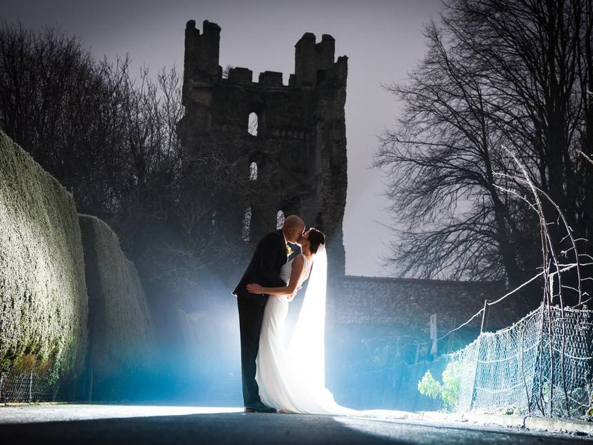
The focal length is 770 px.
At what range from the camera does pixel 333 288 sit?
116ft

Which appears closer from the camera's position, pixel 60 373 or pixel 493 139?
pixel 60 373

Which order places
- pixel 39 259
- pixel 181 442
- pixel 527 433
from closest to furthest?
pixel 181 442 < pixel 527 433 < pixel 39 259

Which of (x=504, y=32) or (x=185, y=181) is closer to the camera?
(x=504, y=32)

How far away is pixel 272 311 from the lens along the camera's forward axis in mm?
8001

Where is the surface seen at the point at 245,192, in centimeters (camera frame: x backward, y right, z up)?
(-3002, -201, 116)

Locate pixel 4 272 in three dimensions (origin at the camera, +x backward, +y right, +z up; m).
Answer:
(-7.64, -2.89, -0.49)

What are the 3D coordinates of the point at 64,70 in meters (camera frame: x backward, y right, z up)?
(-27.46, -8.27, 5.41)

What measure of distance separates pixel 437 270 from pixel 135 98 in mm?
13358

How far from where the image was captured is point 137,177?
84.9 ft

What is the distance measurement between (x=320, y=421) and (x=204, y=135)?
108 feet

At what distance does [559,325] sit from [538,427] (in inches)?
61.4

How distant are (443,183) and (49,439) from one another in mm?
20037

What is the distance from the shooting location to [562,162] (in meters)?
20.1

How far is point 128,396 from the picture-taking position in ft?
44.6

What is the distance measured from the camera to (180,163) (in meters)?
27.6

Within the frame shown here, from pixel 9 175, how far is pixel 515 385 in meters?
6.63

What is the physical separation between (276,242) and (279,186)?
33.4 m

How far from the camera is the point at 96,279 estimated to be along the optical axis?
12404 mm

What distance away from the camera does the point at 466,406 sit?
11523mm

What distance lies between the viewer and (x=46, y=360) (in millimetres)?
9283

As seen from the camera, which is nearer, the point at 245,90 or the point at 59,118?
the point at 59,118

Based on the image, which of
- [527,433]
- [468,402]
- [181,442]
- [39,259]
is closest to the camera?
[181,442]
